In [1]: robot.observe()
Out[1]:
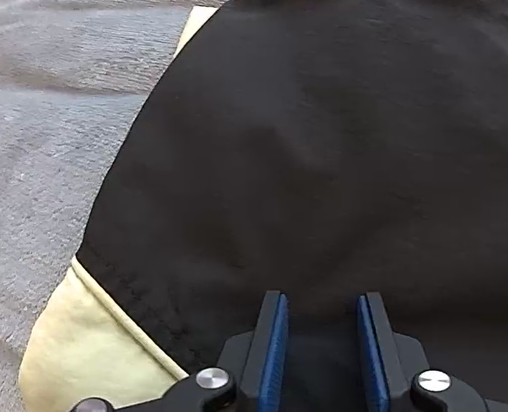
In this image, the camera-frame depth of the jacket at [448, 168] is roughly 5.2 in.
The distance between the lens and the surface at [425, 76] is 6.0 in.
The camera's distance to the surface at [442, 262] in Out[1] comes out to 4.6 in.
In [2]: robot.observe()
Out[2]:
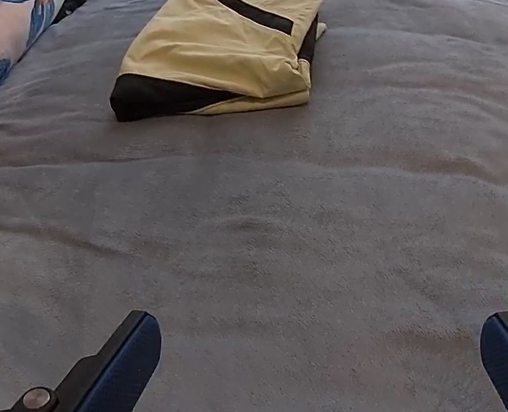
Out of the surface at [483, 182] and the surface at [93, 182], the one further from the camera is the surface at [93, 182].
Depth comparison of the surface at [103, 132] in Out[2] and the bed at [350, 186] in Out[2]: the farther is the surface at [103, 132] in Out[2].
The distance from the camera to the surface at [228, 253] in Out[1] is 5.1 in.
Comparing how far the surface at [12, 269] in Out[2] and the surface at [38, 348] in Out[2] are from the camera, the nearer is the surface at [38, 348] in Out[2].
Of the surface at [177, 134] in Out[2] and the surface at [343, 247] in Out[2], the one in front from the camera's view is the surface at [343, 247] in Out[2].
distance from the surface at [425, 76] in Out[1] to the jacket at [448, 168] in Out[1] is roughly 1.9 in
